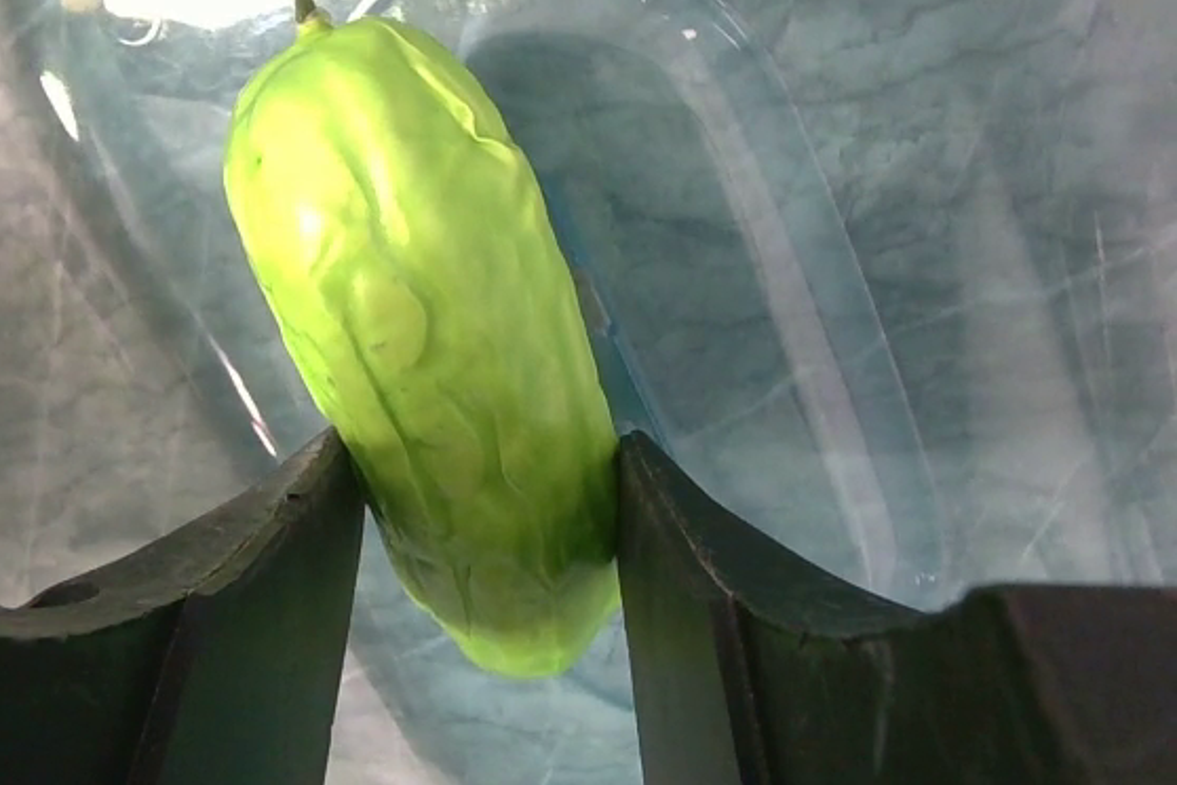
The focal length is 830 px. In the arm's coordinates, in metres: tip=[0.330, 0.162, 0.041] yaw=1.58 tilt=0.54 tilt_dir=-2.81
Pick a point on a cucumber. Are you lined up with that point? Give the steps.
Cucumber: at (429, 412)
Going straight down, the gripper lands at: (488, 448)
Gap right in the picture ≈ -0.001 m
Gap up in the picture ≈ 0.020 m
Picture right, in the arm's axes = (cos(yaw), sin(yaw)) = (cos(1.58), sin(1.58)) = (-0.009, 1.000)
Picture up, in the arm's axes = (-sin(yaw), cos(yaw)) = (-1.000, -0.009)
Move = gap right · picture right + gap up · picture up = -0.001 · (-0.009, 1.000) + 0.020 · (-1.000, -0.009) = (-0.020, -0.001) m
Target = tip + move = (0.330, 0.162) + (-0.020, -0.001) = (0.310, 0.161) m
Distance to move = √((-0.020)² + (-0.001)²) = 0.02002 m
Lined up (within 0.02 m)? 0.02002 ≥ 0.02, so no
